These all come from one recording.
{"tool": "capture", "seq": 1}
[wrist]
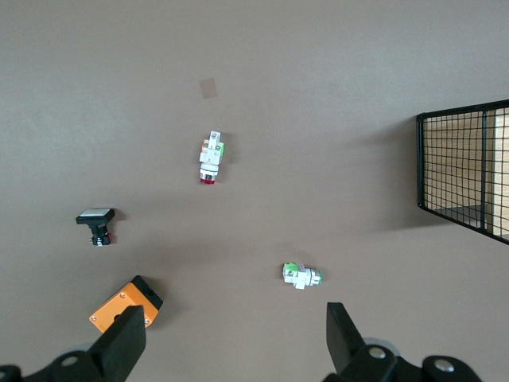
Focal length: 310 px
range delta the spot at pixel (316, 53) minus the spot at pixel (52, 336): -4 in
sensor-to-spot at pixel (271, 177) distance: 20 in
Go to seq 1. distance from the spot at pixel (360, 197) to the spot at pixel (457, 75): 10 in
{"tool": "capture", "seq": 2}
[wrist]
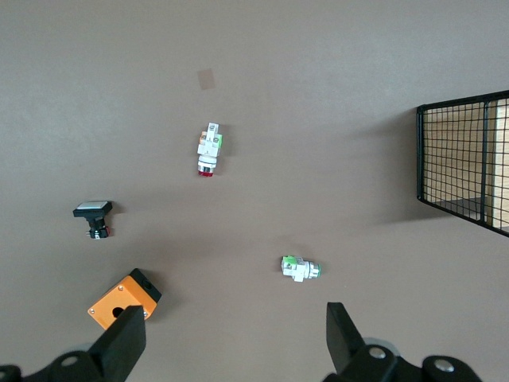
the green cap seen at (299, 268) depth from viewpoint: 20 in
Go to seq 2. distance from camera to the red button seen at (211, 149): 19 in
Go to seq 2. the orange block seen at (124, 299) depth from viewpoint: 19 in
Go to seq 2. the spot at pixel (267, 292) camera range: 22 in
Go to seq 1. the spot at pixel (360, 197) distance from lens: 21 in
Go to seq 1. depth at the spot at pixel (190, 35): 19 in
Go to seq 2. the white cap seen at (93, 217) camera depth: 20 in
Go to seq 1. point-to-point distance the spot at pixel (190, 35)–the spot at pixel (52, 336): 23 in
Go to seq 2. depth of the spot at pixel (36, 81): 19 in
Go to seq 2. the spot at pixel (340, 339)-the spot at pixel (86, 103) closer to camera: The spot at pixel (340, 339)
